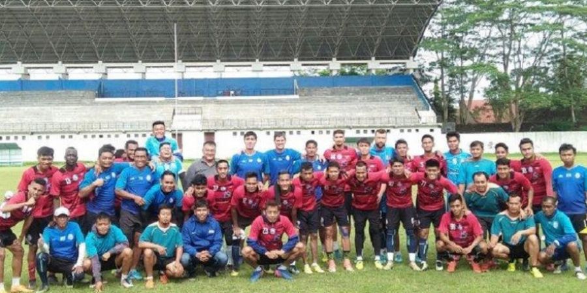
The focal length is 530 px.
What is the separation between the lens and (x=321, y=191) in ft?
25.0

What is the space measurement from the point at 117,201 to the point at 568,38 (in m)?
42.6

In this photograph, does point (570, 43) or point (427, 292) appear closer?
point (427, 292)

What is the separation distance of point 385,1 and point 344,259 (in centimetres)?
3642

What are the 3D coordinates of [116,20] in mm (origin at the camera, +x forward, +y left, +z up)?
(42625, 14163, 10094)

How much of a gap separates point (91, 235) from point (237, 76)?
4112 cm

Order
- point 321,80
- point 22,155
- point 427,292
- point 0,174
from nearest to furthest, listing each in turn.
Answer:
1. point 427,292
2. point 0,174
3. point 22,155
4. point 321,80

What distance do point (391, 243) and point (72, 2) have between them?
39.5m

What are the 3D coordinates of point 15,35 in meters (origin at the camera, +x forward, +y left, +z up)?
(43.94, 22.93, 9.17)

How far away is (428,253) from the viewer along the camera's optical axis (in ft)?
26.9

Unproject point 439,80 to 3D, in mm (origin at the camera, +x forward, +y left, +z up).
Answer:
(47750, -13061, 5932)

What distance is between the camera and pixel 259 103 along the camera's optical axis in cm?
4403

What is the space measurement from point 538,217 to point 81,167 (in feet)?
20.0

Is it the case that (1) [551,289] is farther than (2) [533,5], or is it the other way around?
(2) [533,5]

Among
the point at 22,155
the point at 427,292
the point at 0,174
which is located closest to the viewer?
the point at 427,292

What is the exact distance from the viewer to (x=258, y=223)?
6875 millimetres

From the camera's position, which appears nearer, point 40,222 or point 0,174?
point 40,222

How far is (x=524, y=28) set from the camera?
42.2 meters

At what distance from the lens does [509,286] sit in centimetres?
618

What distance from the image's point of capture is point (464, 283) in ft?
20.8

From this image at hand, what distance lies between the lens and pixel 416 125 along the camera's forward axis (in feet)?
132

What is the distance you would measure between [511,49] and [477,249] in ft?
132

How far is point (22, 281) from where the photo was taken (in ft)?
22.3
